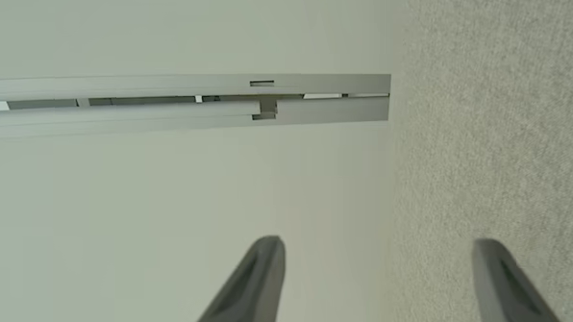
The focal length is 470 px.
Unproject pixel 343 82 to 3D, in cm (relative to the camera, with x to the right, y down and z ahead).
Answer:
(9.0, -12.1, 74.5)

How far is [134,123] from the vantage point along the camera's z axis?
0.729m

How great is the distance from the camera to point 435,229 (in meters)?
0.277

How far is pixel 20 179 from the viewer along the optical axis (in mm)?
746

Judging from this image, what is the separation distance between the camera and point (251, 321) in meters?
0.085

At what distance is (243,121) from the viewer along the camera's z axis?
74.7 centimetres

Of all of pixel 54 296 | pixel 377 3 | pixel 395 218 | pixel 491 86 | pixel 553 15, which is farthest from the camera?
pixel 54 296

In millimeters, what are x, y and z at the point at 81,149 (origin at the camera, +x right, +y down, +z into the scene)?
(-290, -14, 737)

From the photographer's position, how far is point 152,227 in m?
0.802

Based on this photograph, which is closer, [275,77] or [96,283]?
[275,77]

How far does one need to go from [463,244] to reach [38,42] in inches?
26.31

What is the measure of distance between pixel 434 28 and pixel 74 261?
2.363 ft

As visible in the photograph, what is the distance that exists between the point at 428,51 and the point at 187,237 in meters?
0.623

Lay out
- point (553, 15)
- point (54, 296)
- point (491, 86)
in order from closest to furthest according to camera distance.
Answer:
point (553, 15)
point (491, 86)
point (54, 296)

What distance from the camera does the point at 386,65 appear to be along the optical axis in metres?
0.733

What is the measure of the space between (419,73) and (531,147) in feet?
0.482

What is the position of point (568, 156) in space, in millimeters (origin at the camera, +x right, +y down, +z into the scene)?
(95, -2, 149)

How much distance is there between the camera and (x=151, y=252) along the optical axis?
816 mm

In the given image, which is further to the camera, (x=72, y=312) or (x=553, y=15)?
(x=72, y=312)

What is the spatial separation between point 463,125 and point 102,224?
2.230ft

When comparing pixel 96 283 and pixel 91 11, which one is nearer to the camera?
pixel 91 11

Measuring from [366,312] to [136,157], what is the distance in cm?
52.8

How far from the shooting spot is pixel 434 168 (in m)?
0.278
